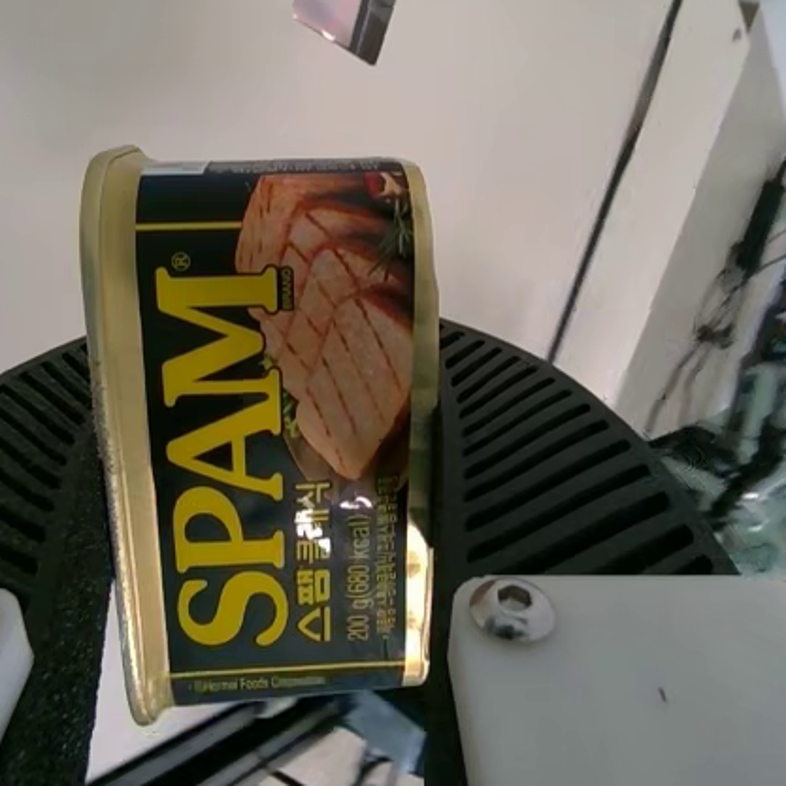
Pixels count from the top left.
Measured end to end, the can is approximately 0.080 m.
Width-wise, the can comes in at 0.047 m.
